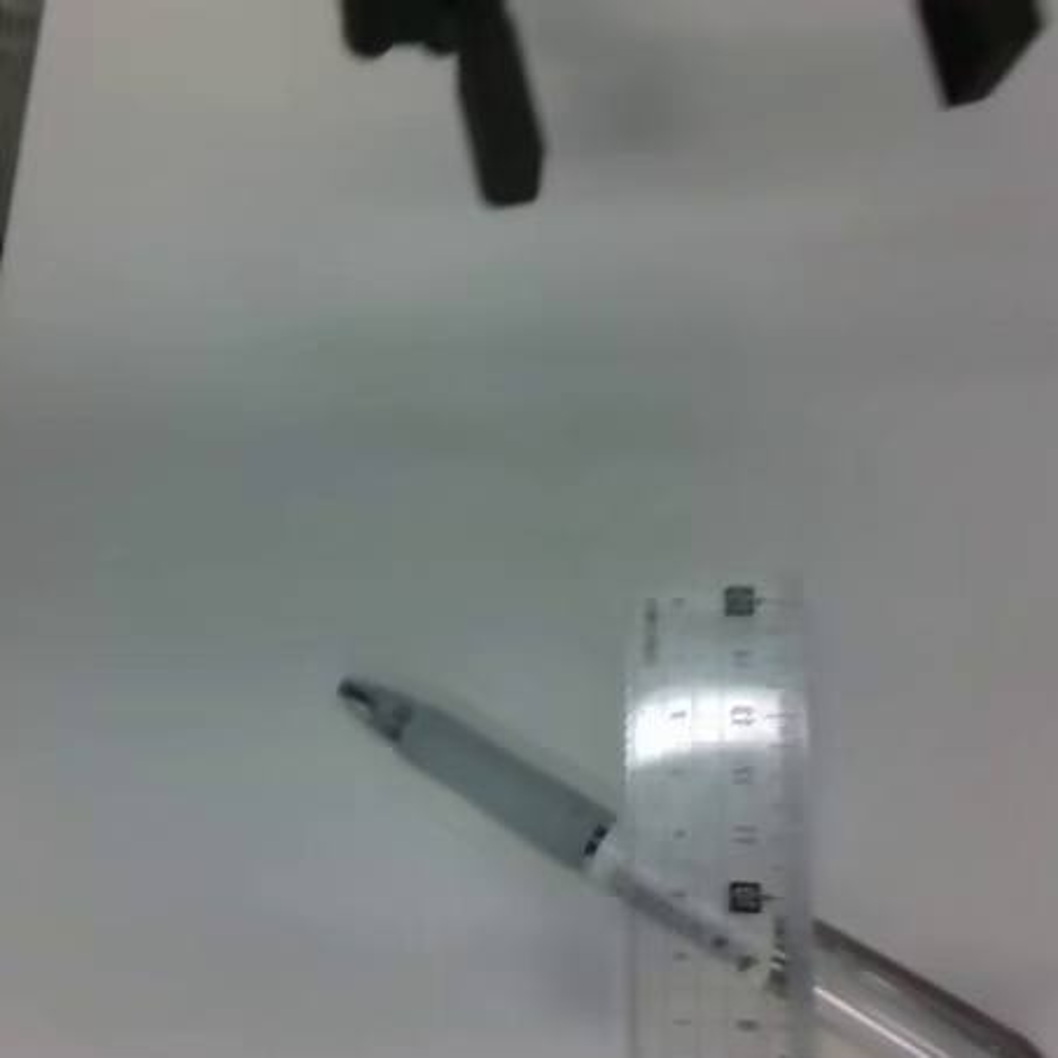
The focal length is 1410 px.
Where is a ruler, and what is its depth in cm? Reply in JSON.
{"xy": [715, 694], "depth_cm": 25.1}
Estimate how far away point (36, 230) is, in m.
0.311
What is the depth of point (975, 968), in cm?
23.8
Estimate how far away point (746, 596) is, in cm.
25.7
